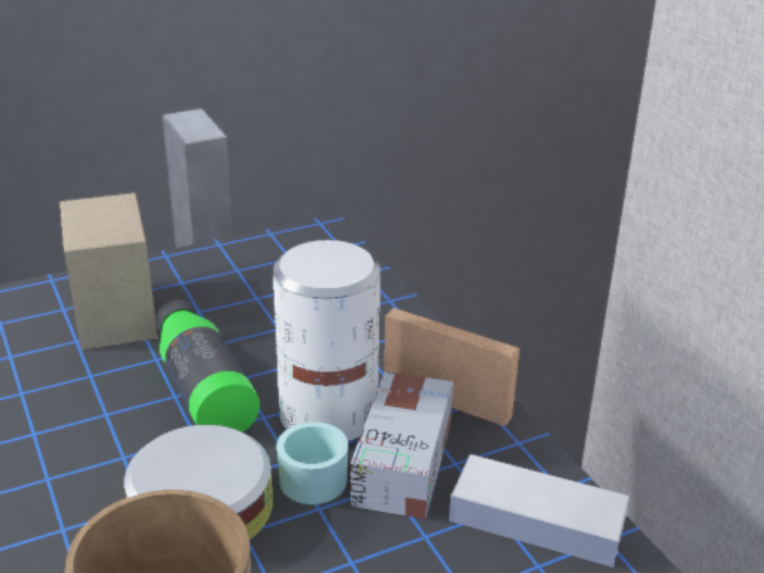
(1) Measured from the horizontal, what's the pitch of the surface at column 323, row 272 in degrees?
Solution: Approx. 0 deg
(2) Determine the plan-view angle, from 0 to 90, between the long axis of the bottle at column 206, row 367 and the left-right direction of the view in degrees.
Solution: Approx. 64 deg
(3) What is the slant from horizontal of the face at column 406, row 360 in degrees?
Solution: Approx. 90 deg
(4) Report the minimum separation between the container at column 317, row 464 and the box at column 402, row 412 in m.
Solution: Approx. 0.007m
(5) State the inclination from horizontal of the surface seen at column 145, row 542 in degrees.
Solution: Approx. 88 deg
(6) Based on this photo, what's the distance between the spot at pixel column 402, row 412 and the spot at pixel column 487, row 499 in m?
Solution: Approx. 0.080m
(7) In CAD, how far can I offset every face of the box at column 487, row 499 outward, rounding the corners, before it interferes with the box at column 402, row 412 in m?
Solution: Approx. 0.014m
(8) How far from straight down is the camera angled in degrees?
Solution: Approx. 58 deg
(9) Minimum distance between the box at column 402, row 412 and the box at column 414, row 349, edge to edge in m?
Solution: Approx. 0.015m
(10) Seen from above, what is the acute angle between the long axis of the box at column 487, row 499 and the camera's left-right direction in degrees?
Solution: Approx. 21 deg
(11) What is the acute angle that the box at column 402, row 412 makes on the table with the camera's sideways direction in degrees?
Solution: Approx. 77 deg
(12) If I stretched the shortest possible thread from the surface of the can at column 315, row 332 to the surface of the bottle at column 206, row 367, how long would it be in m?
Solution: Approx. 0.014m
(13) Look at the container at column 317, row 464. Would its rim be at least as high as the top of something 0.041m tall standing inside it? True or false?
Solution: False
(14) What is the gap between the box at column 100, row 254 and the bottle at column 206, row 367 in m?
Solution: Approx. 0.010m
